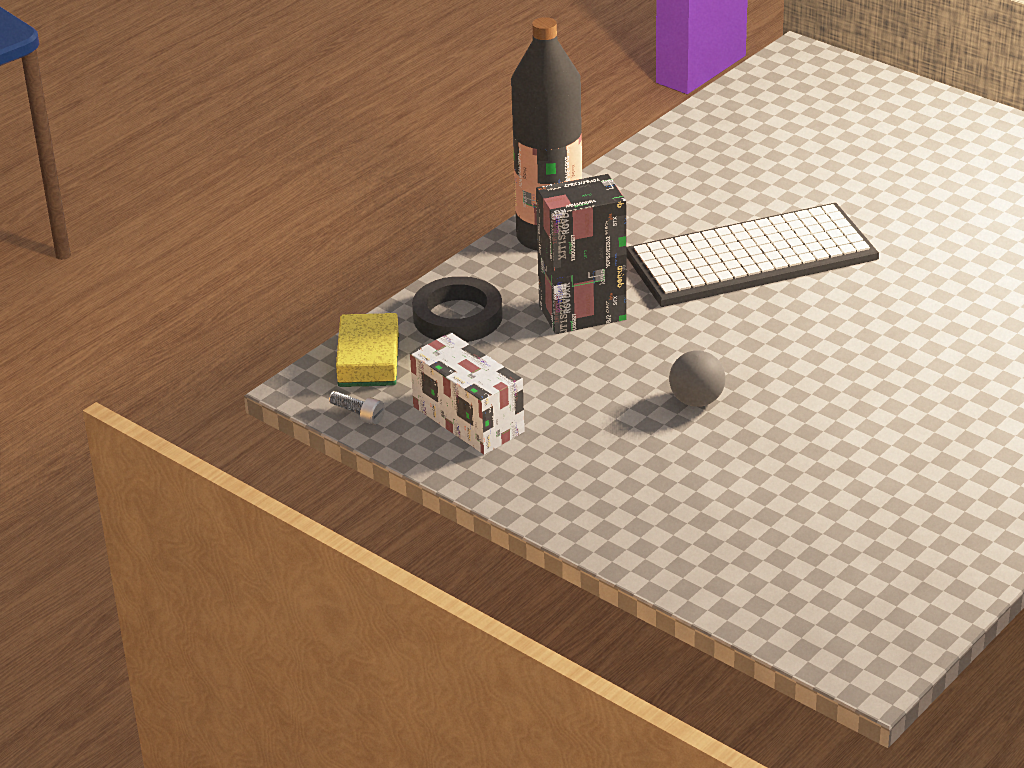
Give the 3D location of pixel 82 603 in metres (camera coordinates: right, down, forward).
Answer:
(-0.657, 0.336, 3.627)

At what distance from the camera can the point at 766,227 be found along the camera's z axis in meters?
3.10

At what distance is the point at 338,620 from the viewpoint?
2524mm

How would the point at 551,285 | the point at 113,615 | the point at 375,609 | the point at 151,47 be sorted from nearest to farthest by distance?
the point at 375,609, the point at 551,285, the point at 113,615, the point at 151,47

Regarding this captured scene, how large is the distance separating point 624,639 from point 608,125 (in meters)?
1.51

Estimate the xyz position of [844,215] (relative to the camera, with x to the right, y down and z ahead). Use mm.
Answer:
(437, -222, 3121)

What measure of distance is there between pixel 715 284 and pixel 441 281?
34.7 centimetres

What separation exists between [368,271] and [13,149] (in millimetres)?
870

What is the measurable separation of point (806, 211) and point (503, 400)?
1.999 feet

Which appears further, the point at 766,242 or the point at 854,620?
the point at 766,242

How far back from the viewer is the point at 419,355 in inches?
109.57

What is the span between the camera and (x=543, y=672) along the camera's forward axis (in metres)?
2.32

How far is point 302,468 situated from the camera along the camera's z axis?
3.88 metres

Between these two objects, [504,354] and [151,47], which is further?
[151,47]

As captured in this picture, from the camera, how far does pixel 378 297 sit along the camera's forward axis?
14.012 feet

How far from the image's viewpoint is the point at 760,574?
2573 millimetres

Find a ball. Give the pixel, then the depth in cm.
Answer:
(697, 378), 277.5 cm

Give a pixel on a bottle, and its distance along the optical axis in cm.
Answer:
[544,124], 298.4 cm

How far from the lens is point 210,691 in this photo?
9.152 feet
